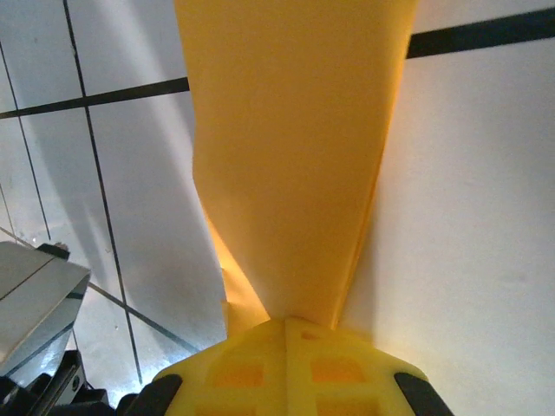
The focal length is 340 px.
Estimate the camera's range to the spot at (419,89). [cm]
roughly 6.1 centimeters
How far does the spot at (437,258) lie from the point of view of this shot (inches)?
roughly 2.6 inches
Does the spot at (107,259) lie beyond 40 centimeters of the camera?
nope
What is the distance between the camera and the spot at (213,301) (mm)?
roughly 121 millimeters
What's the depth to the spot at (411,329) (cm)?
roughly 7.4 centimeters
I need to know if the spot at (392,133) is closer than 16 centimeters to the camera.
yep
